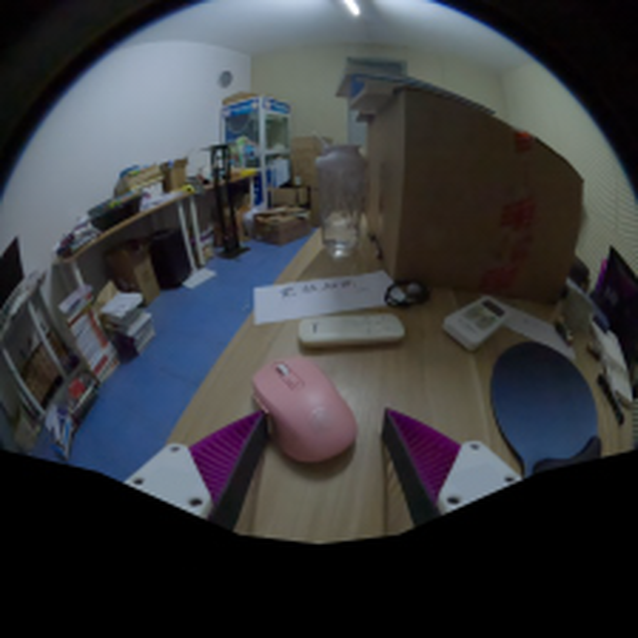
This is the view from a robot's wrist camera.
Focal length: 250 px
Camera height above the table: 19.3 centimeters.
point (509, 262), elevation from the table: 7.0 centimeters.
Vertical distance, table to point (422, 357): 0.0 centimeters.
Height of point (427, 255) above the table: 5.8 centimeters.
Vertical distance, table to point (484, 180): 19.4 centimeters.
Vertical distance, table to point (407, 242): 7.4 centimeters.
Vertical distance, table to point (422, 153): 21.2 centimeters.
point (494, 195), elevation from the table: 17.5 centimeters.
